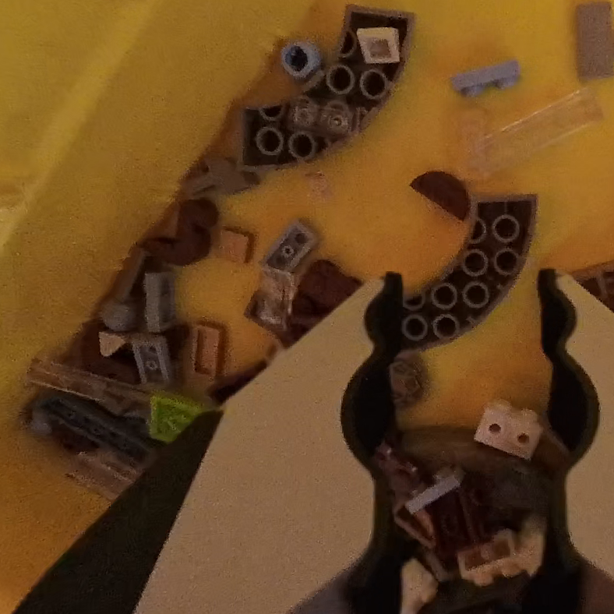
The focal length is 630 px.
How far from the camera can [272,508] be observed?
0.081 metres

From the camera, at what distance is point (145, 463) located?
0.644 feet

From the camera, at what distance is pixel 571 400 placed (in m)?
0.094

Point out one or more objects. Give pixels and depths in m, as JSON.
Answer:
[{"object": "dark curved studded brick", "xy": [473, 271], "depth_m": 0.151}]

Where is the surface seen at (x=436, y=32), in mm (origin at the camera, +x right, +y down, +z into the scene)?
(32, -65, 150)

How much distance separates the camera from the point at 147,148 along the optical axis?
15.4 cm

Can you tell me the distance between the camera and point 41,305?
0.561ft

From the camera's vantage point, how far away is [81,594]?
0.249 feet

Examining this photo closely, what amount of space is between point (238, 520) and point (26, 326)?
0.363ft

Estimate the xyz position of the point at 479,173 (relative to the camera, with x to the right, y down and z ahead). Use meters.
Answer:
(0.044, -0.033, 0.152)

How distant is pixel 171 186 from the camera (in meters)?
0.173

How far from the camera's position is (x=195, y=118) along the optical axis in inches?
6.22
